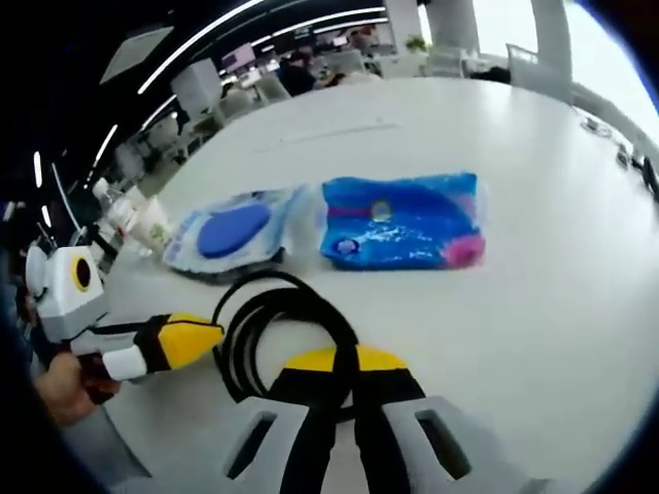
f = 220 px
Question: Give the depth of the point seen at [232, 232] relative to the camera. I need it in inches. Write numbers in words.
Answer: Nine inches

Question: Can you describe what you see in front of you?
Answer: I see a large white table in what looks like an open-plan office, with two soft packets and a coiled black cable on it. My own yellow-tipped gripper is at the bottom, and another similar gripper with a hand near it is at the left. There are people, chairs and strip lights in the background.

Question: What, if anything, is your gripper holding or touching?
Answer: It looks like the black cable.

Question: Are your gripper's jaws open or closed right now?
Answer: Closed, or very nearly so.

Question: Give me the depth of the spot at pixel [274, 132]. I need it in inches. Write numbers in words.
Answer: Eighteen inches

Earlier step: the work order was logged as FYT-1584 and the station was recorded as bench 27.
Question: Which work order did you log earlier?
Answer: The work order I logged was FYT-1584.

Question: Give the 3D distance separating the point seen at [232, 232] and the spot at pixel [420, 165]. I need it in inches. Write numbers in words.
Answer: Nine inches

